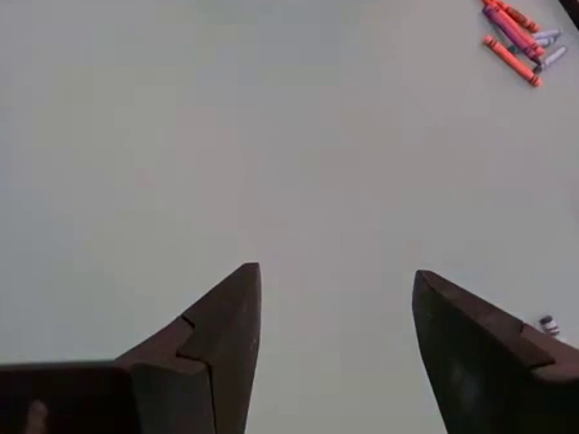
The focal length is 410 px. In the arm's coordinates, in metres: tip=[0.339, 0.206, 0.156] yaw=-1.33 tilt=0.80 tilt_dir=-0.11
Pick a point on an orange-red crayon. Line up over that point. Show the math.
Orange-red crayon: pixel (492, 43)
Spot straight below the gripper: (233, 339)
Offset right in the picture: about 0.262 m
Offset up in the picture: about 0.321 m
Picture right, in the arm's axes = (cos(yaw), sin(yaw)) = (cos(-1.33), sin(-1.33)) = (0.238, -0.971)
Picture up, in the arm's axes = (-sin(yaw), cos(yaw)) = (0.971, 0.238)
Move = offset right * picture right + offset up * picture up = 0.262 * (0.238, -0.971) + 0.321 * (0.971, 0.238) = (0.374, -0.178) m
Goal = tip + move = (0.339, 0.206) + (0.374, -0.178) = (0.713, 0.028) m
Distance to move = sqrt(0.374^2 + (-0.178)^2) = 0.414 m
Lined up already (within 0.02 m)? 0.414 >= 0.02, so no
